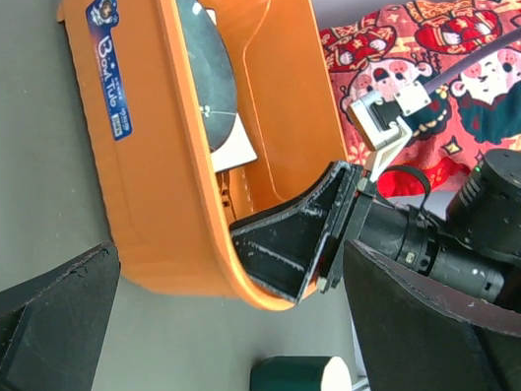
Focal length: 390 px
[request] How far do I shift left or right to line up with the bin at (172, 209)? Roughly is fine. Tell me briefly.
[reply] Looks like 0.04 m to the left.
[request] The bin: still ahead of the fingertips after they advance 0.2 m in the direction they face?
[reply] nope
